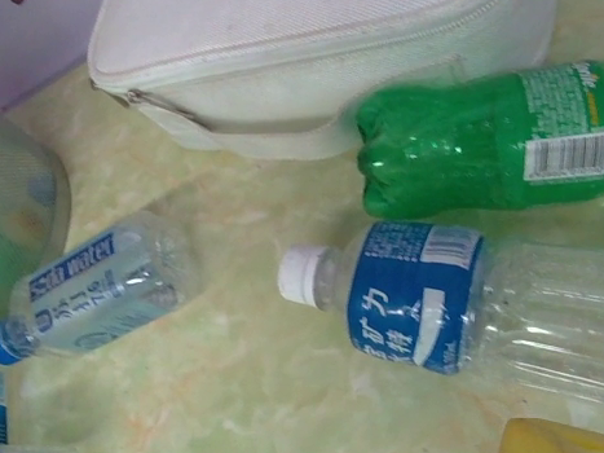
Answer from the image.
what is distance of the blue-labelled bottle at (440, 298) to the camera
1: 0.419 metres
2: 0.194 metres
Answer:
2
Could you tell me how far to the left or right the blue-labelled bottle at (440, 298) is from the fingers?
1: 0.077 metres right
2: 0.077 metres left
Answer:
1
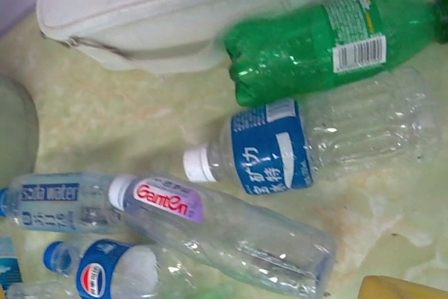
what is distance of the purple label at (170, 200) to the camera
1: 0.424 metres
2: 0.683 metres
3: 0.163 metres
4: 0.263 metres
Answer:
4
Could you tell me how far to the left or right the purple label at (170, 200) is from the fingers?
Answer:
0.005 metres left.
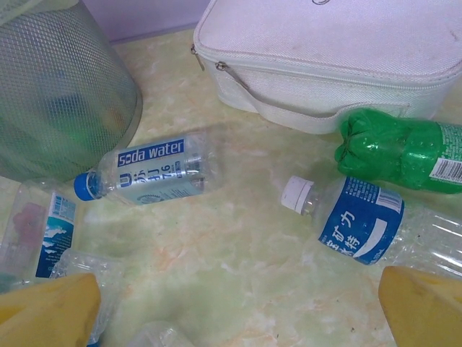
what is distance of the white-capped bottle at (360, 220) to the camera
1: 0.101 metres
2: 0.209 metres
3: 0.048 metres
Answer:
2
Could you tell me how far to the left or right the white zipped case at (325, 50) is from the fingers?
1: 0.079 metres right
2: 0.079 metres left
Answer:
1
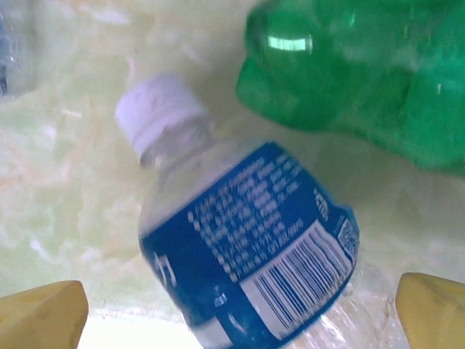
what is distance of the green bottle at (376, 67) to the camera
1: 0.075 metres
2: 0.021 metres
3: 0.011 metres
4: 0.040 metres
Answer:
1
Could you tell me how far to the left or right the green bottle at (376, 67) is from the fingers?
1: 0.033 metres right
2: 0.033 metres left
Answer:
1
